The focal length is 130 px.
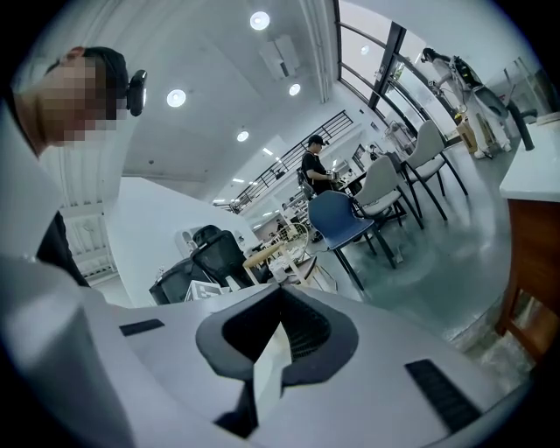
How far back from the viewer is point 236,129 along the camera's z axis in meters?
5.238

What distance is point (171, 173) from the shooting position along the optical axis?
5095mm

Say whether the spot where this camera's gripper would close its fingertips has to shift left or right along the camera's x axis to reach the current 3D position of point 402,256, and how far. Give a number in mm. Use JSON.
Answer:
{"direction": "right", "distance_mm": 989}

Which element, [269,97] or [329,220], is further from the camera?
[269,97]

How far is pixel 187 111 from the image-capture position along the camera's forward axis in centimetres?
335.8

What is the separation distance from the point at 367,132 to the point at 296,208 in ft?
15.211

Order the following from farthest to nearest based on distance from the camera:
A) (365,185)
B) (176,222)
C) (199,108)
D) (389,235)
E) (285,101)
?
(285,101), (199,108), (176,222), (389,235), (365,185)

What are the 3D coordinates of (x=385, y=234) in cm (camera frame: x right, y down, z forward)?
(122.6, 18.2, 132.8)

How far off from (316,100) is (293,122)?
5.406ft

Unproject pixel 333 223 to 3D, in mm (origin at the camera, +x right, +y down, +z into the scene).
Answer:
(503, 47, 1230)

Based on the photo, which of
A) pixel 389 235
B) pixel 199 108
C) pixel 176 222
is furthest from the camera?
pixel 199 108

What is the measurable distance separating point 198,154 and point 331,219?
21.793ft

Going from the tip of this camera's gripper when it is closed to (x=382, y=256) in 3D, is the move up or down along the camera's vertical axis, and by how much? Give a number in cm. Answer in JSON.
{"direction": "down", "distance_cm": 30.4}

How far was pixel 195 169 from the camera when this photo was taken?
5.832 m

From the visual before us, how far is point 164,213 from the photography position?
2.468 m

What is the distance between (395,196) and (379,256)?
1.909 feet

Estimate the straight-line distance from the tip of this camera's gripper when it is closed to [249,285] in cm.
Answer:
119.7

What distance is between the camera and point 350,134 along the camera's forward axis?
4.765 m

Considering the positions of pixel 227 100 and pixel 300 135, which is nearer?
pixel 227 100

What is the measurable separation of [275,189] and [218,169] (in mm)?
3445

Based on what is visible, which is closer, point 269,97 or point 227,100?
point 227,100

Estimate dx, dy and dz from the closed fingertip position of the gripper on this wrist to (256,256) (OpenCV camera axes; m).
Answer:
(-0.140, 0.170, 0.641)

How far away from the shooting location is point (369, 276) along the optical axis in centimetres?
94.3

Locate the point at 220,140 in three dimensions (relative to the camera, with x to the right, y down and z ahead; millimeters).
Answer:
(-2838, -3651, 5313)

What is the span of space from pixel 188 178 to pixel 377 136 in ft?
29.498

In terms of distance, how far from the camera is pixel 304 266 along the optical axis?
929mm

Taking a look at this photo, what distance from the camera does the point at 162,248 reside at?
6.727ft
